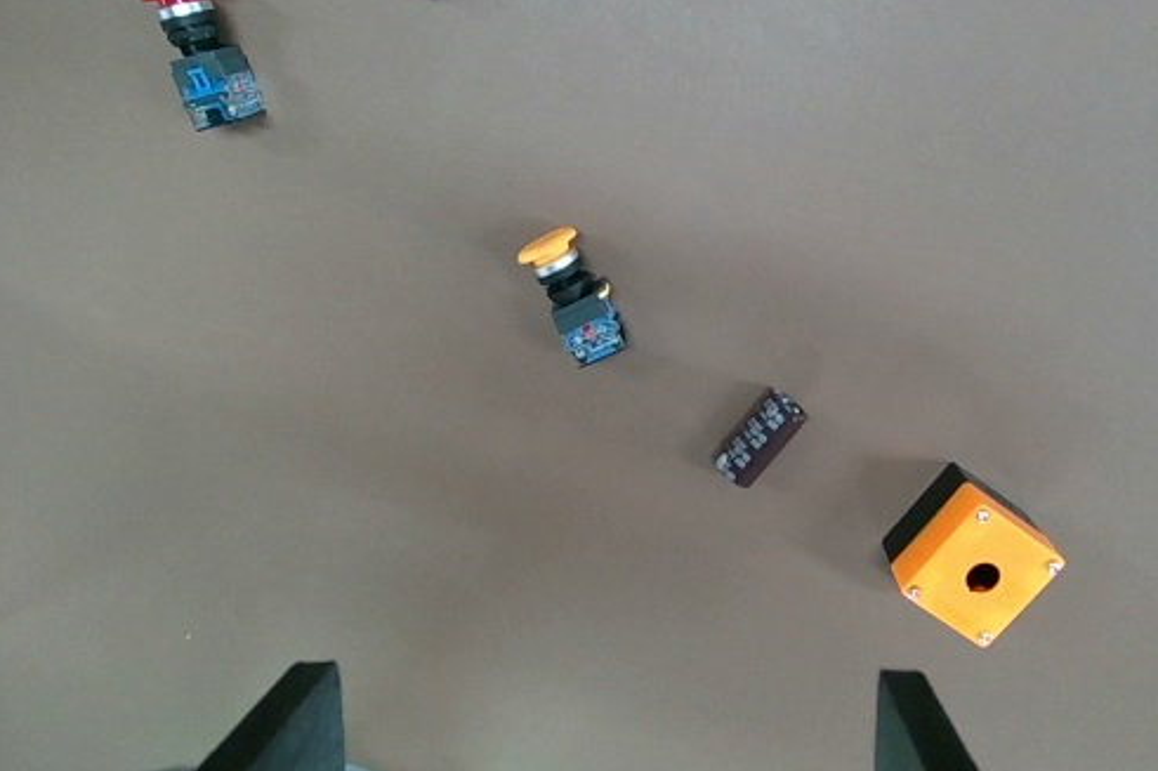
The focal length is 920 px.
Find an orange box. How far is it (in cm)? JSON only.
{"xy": [968, 555], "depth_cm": 56.2}
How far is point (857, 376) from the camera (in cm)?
59.2
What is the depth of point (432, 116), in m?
0.542
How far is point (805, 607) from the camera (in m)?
0.645
